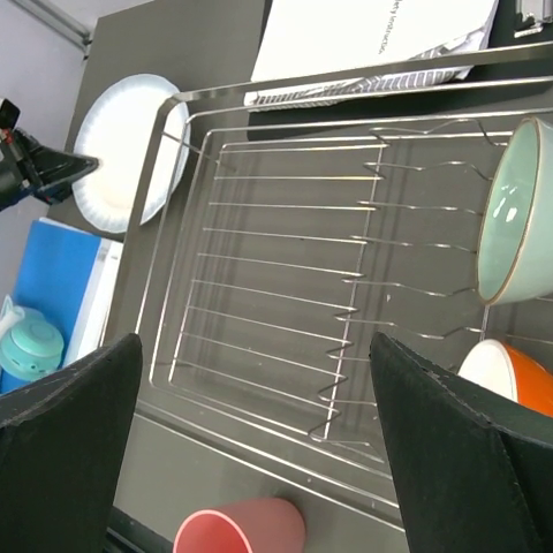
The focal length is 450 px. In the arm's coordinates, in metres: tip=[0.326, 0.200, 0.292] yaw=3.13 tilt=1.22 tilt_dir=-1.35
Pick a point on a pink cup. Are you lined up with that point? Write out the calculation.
Pink cup: at (265, 524)
Where the gripper would land if it went straight down: (435, 383)
Offset right in the picture ≈ -0.127 m
Offset up in the picture ≈ -0.109 m
Picture right, in the arm's axes = (cos(yaw), sin(yaw)) = (cos(3.13), sin(3.13)) = (-1.000, 0.012)
Picture up, in the arm's axes = (-sin(yaw), cos(yaw)) = (-0.012, -1.000)
Move = offset right * picture right + offset up * picture up = -0.127 * (-1.000, 0.012) + (-0.109) * (-0.012, -1.000) = (0.128, 0.107) m
Target = tip + move = (0.326, 0.200) + (0.128, 0.107) = (0.454, 0.307) m
Distance to move = sqrt(0.128^2 + 0.107^2) = 0.167 m
Lined up (within 0.02 m)? 0.167 >= 0.02, so no
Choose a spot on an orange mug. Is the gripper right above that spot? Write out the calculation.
Orange mug: at (493, 365)
Where the gripper would land if it went straight down: (435, 383)
Offset right in the picture ≈ 0.053 m
Offset up in the picture ≈ 0.005 m
Picture right, in the arm's axes = (cos(yaw), sin(yaw)) = (cos(3.13), sin(3.13)) = (-1.000, 0.012)
Picture up, in the arm's axes = (-sin(yaw), cos(yaw)) = (-0.012, -1.000)
Move = offset right * picture right + offset up * picture up = 0.053 * (-1.000, 0.012) + 0.005 * (-0.012, -1.000) = (-0.053, -0.004) m
Target = tip + move = (0.326, 0.200) + (-0.053, -0.004) = (0.273, 0.196) m
Distance to move = sqrt((-0.053)^2 + (-0.004)^2) = 0.053 m
Lined up (within 0.02 m)? 0.053 >= 0.02, so no
